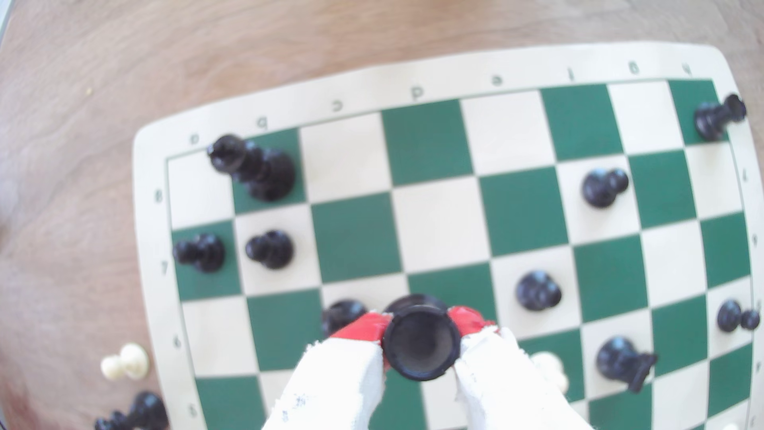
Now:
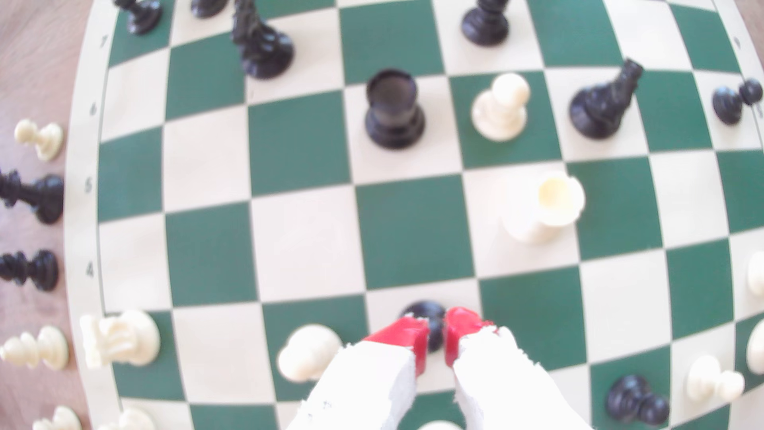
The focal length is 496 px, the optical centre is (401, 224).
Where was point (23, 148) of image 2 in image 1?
[101, 355]
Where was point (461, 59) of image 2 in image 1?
[515, 329]
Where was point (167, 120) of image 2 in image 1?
[261, 372]
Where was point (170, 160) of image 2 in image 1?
[272, 406]
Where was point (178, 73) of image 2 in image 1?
[260, 328]
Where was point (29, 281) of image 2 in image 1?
out of view
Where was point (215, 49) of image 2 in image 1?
[293, 310]
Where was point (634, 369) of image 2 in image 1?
out of view
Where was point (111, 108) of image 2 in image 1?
[197, 348]
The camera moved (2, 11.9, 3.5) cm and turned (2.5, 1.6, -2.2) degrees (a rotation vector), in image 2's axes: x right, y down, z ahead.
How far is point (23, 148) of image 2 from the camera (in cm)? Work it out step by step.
Same point in image 1: (101, 355)
Lens distortion: too large to triangulate
Depth by eye ≈ 17.8 cm
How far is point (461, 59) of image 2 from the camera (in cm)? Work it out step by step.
Same point in image 1: (515, 329)
Lens distortion: too large to triangulate
Depth by eye ≈ 17.3 cm
